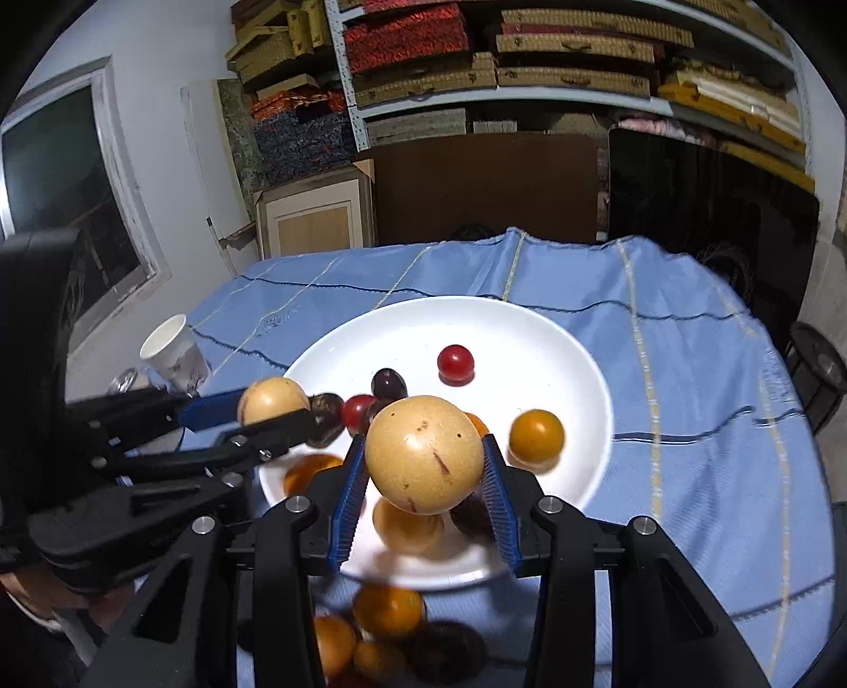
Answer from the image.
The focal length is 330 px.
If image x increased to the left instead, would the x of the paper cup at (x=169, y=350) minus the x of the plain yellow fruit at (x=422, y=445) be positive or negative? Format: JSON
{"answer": "positive"}
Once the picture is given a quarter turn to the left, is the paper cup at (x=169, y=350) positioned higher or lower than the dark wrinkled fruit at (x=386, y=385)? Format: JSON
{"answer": "lower"}
